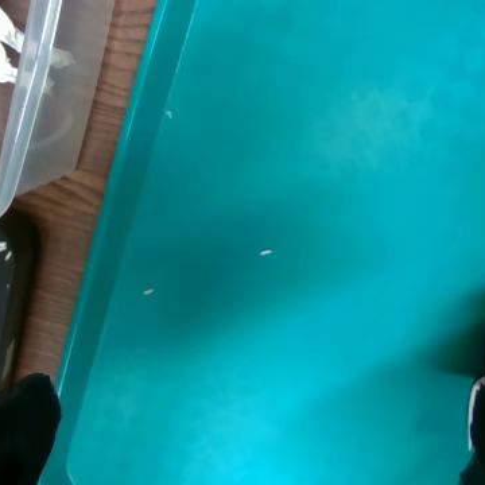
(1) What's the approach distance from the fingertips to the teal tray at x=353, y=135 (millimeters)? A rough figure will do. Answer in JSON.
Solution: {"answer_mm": 180}
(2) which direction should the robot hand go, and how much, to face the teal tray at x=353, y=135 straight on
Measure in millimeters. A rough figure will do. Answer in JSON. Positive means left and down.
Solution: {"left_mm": -50, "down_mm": -18}
